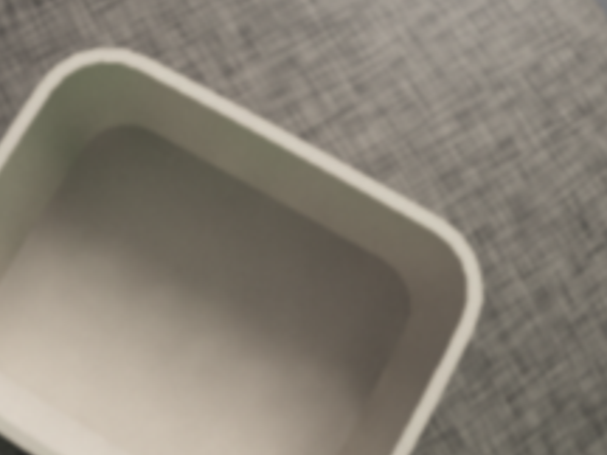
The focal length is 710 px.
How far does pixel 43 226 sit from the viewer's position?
326mm

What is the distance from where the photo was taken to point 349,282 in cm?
34.2

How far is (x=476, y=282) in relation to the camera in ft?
0.880

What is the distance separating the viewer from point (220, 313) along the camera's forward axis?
33.1cm

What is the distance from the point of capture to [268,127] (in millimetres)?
268

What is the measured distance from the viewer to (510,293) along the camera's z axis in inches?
13.99

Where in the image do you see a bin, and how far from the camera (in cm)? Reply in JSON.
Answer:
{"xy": [192, 307], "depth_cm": 33.0}
